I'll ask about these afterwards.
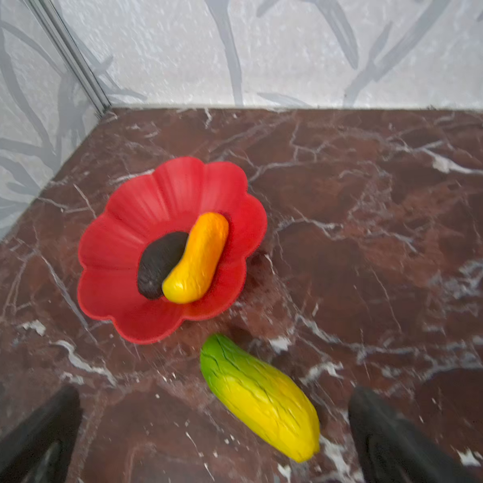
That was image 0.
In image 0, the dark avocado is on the left.
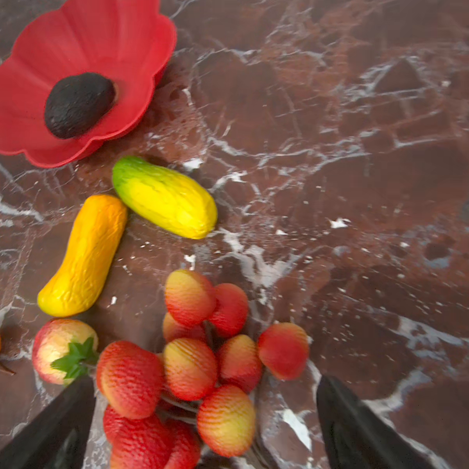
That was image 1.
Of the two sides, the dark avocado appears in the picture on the left.
